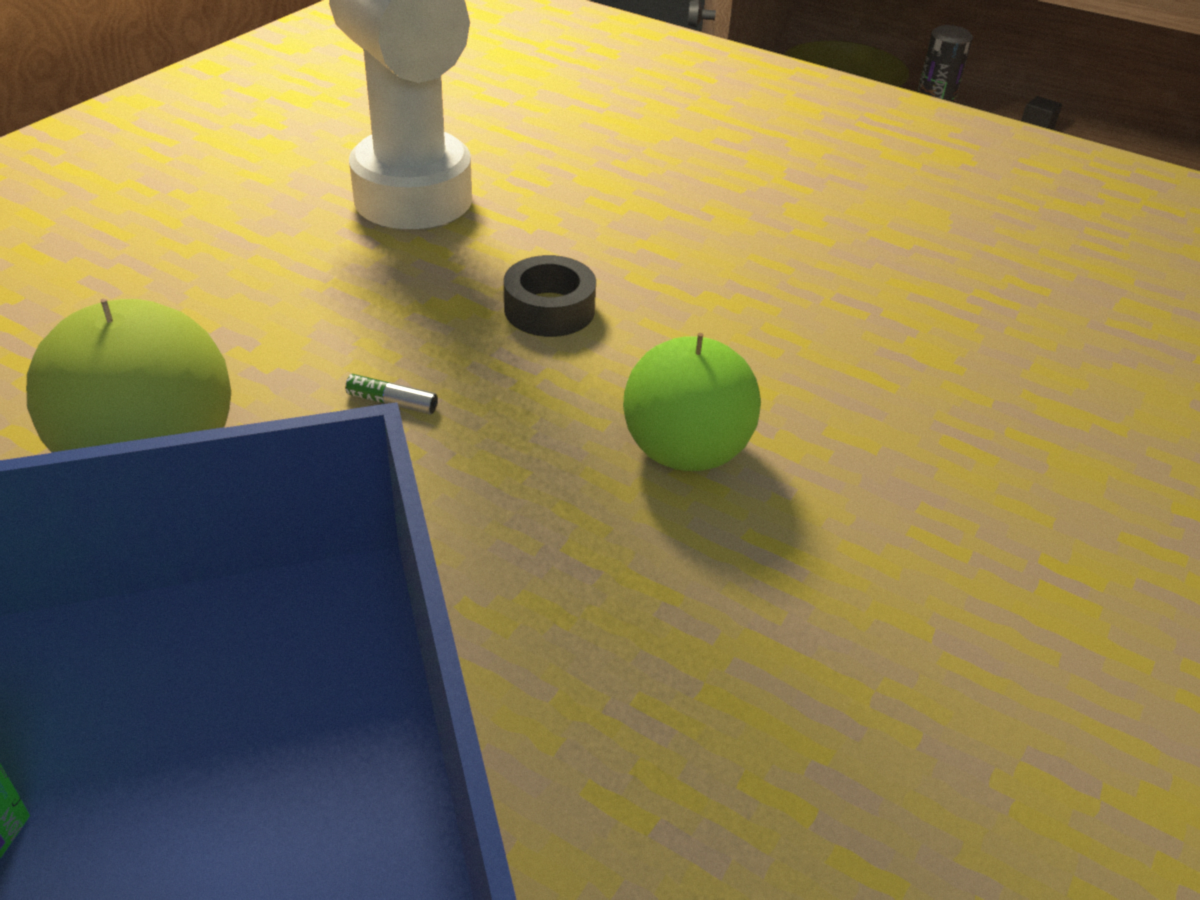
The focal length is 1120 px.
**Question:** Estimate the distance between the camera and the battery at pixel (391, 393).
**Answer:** Roughly 531 millimetres

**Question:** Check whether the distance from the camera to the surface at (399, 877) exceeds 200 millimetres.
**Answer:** Yes

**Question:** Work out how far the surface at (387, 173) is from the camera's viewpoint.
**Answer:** Roughly 635 millimetres

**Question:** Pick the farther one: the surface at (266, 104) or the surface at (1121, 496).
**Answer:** The surface at (266, 104)

